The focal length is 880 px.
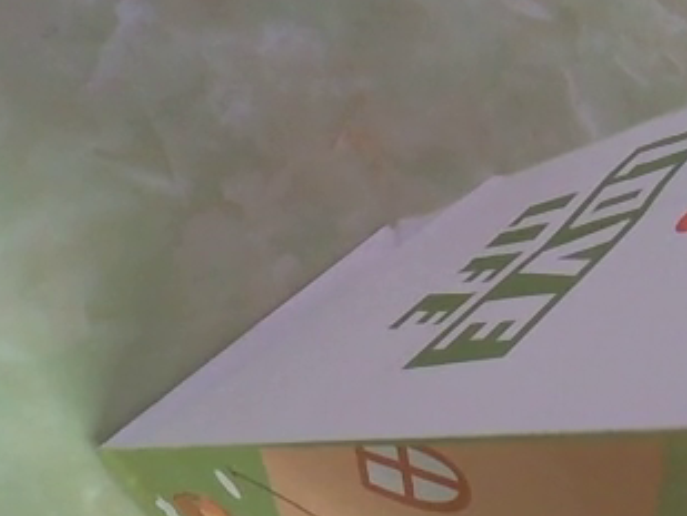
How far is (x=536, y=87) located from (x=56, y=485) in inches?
8.03

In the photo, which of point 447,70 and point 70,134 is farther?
point 447,70

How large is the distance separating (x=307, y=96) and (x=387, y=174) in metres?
0.033

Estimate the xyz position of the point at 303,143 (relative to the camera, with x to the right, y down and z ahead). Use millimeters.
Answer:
(-11, -33, 264)

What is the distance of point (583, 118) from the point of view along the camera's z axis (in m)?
0.323

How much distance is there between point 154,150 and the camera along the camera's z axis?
9.57 inches

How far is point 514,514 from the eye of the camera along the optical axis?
0.108 metres

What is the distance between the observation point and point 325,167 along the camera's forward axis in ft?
0.874

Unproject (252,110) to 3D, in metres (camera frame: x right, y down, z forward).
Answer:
(-0.025, -0.041, 0.258)

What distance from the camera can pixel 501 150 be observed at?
30.0cm

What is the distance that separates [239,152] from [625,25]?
0.577 ft

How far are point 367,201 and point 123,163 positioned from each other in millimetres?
72

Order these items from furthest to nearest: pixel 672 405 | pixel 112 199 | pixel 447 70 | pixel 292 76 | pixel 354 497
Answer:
pixel 447 70 → pixel 292 76 → pixel 112 199 → pixel 354 497 → pixel 672 405

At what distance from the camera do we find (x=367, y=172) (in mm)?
273

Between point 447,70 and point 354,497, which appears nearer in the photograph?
point 354,497

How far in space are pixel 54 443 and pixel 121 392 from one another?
0.020m

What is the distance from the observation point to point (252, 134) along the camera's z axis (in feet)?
0.843

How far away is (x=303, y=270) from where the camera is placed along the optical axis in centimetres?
25.7

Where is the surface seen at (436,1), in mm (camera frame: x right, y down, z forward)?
(32, -84, 297)

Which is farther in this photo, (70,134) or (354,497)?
(70,134)

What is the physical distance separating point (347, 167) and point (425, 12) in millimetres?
64

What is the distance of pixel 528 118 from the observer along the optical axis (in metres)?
0.309

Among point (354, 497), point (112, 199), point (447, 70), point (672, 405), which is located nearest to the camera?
point (672, 405)
